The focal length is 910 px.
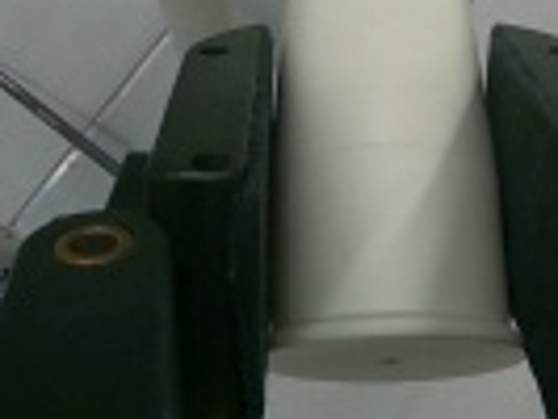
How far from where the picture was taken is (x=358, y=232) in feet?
0.269

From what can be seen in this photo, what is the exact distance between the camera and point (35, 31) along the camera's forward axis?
0.230m

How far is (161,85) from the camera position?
22.8 cm

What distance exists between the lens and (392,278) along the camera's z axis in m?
0.082

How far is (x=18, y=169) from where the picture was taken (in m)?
0.229

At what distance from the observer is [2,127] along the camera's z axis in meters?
0.229

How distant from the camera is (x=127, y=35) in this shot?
0.753 feet

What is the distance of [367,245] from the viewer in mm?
82

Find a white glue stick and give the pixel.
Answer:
(379,18)
